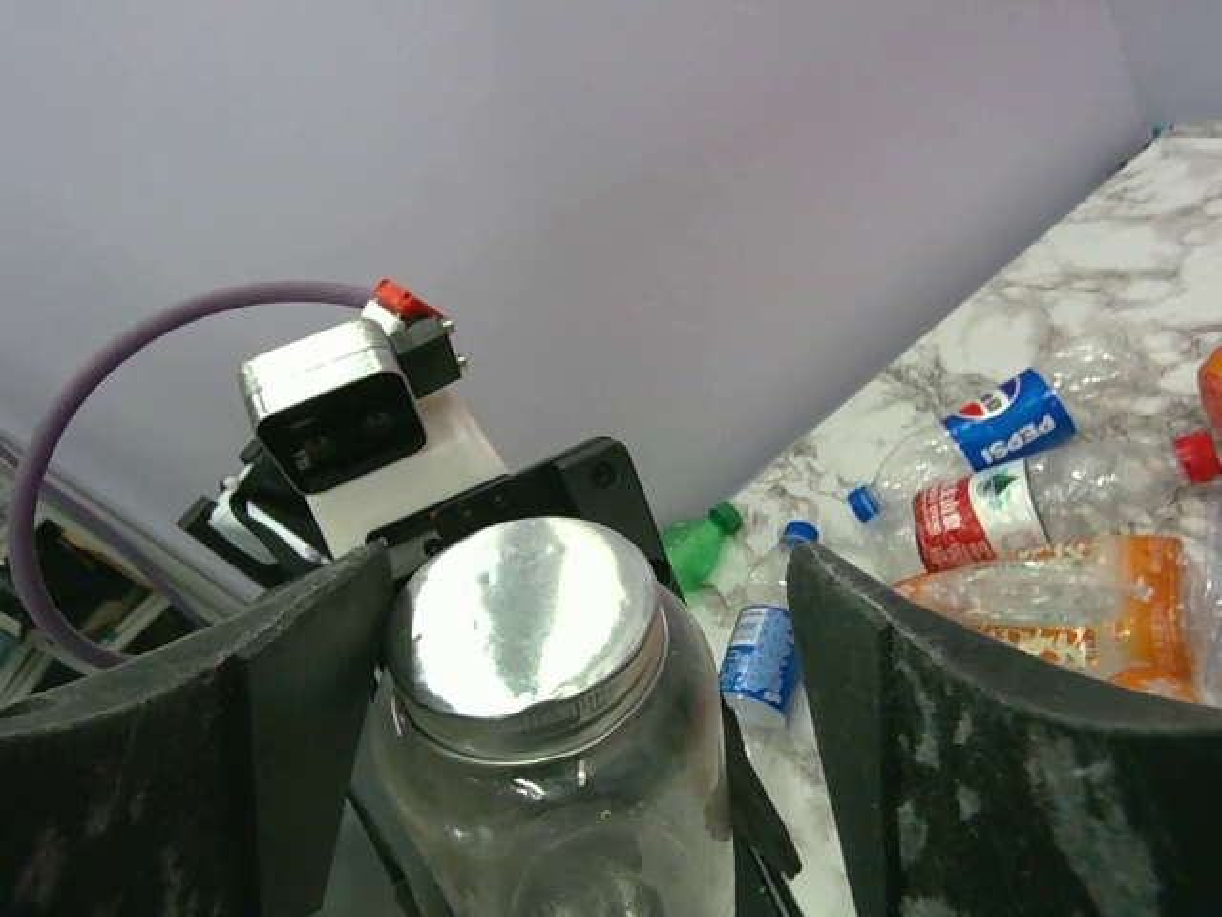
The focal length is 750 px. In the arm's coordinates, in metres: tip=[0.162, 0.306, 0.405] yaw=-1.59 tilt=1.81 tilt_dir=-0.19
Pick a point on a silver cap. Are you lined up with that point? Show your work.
Silver cap: pixel (527, 635)
Going straight down, the gripper lands at: (587, 562)
Gap right in the picture ≈ -0.009 m
Gap up in the picture ≈ -0.019 m
Picture right, in the arm's axes = (cos(yaw), sin(yaw)) = (cos(-1.59), sin(-1.59)) = (-0.019, -1.000)
Picture up, in the arm's axes = (-sin(yaw), cos(yaw)) = (1.000, -0.019)
Move = gap right × picture right + gap up × picture up = -0.009 × (-0.019, -1.000) + (-0.019) × (1.000, -0.019) = (-0.019, 0.009) m
Target = tip + move = (0.162, 0.306) + (-0.019, 0.009) = (0.143, 0.315) m
Length of the move = √((-0.019)² + 0.009²) = 0.021 m
Lined up (within 0.02 m)? 0.021 ≥ 0.02, so no
